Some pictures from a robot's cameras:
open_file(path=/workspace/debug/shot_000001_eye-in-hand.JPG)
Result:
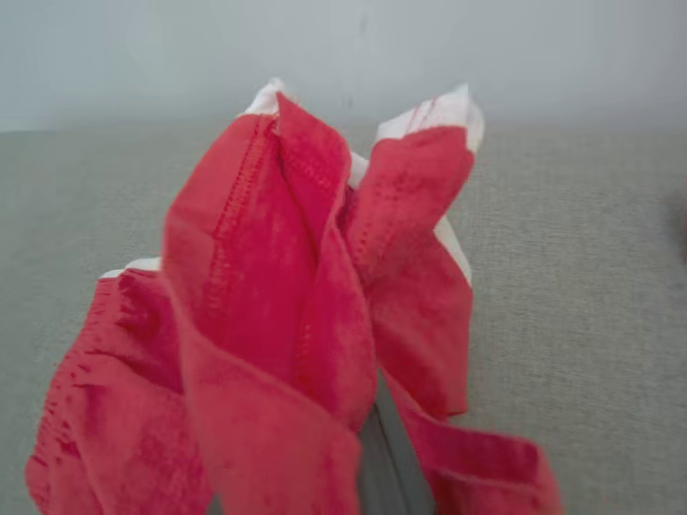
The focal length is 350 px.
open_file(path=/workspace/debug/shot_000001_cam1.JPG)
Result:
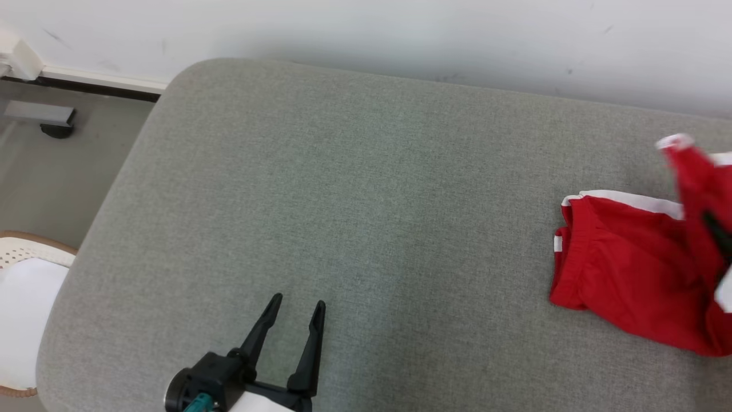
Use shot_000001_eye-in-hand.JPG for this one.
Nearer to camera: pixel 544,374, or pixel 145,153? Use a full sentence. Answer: For pixel 544,374 versus pixel 145,153, closer to the camera is pixel 544,374.
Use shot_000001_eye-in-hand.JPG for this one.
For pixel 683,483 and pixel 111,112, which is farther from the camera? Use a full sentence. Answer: Looking at pixel 683,483 and pixel 111,112, the one further back is pixel 111,112.
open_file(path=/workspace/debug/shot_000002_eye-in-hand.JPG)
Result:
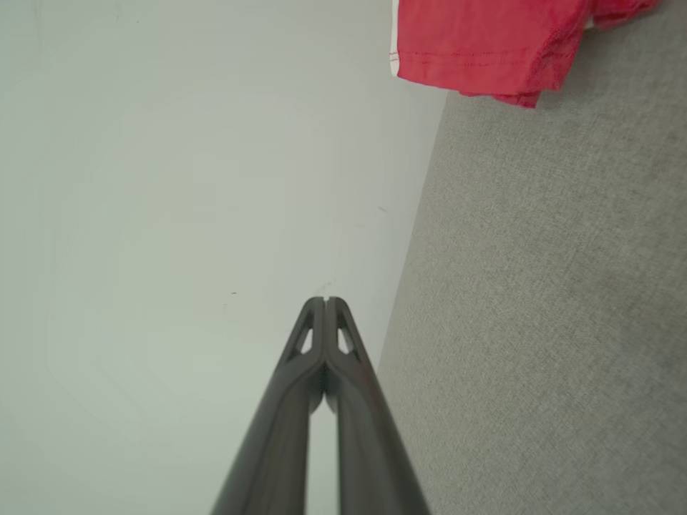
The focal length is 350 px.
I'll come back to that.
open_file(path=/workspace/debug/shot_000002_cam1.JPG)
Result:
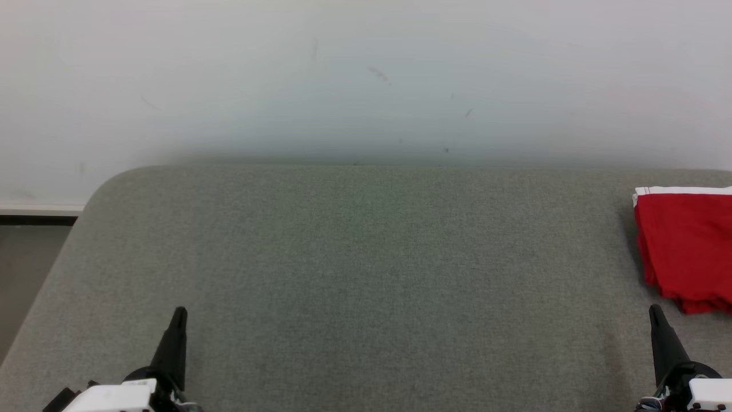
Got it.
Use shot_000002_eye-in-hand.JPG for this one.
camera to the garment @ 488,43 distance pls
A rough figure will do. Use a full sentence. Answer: The distance from the camera to the garment @ 488,43 is 180 mm.
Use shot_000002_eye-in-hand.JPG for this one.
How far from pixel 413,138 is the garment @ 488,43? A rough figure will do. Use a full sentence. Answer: The Euclidean distance from the garment @ 488,43 to pixel 413,138 measures 363 mm.
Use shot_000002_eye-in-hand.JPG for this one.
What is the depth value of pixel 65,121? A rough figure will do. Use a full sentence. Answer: The z-distance from the camera to pixel 65,121 is 479 mm.
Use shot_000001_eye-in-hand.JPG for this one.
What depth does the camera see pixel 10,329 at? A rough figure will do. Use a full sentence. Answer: Pixel 10,329 appears at a camera distance of 245 mm.
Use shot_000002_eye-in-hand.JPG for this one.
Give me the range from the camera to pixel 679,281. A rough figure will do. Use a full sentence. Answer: From the lens, pixel 679,281 is about 117 mm away.
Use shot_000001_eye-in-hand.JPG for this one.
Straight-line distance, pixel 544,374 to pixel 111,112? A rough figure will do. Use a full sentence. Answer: Between pixel 544,374 and pixel 111,112, the distance is 683 mm.
